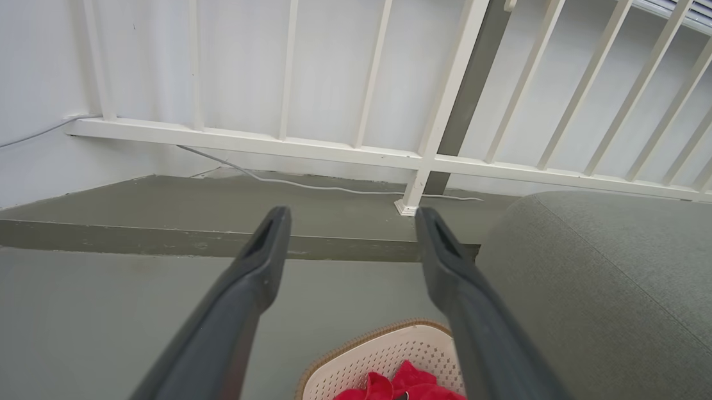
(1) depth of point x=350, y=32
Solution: 88.7 centimeters.
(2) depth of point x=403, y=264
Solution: 84.6 centimeters.
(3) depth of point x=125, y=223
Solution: 66.2 centimeters.
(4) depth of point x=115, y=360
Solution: 48.9 centimeters.
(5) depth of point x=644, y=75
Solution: 84.0 centimeters.
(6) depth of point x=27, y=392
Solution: 41.7 centimeters.
